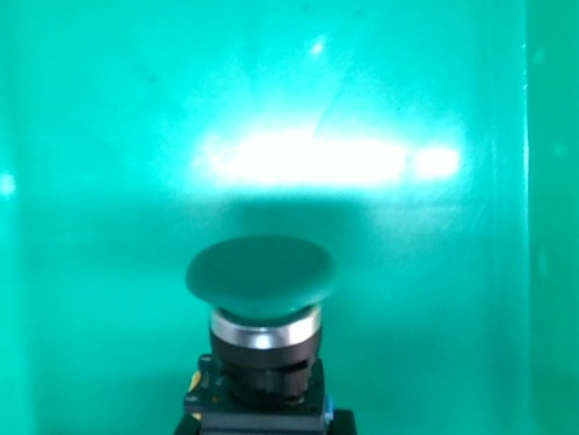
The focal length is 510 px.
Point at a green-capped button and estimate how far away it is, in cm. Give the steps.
Position in the image: (263, 279)
Edge pixels: (187, 279), (332, 279)
Apparent span = 332 - 187 = 145 px
Real span ≈ 3.9 cm
Depth = focal length * real span / apparent span = 510 * 3.9 / 145 = 13.7 cm
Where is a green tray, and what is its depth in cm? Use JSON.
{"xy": [116, 108], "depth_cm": 20.2}
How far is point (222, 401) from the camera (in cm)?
13.6
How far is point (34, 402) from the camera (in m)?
0.21
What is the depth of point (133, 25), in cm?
19.8
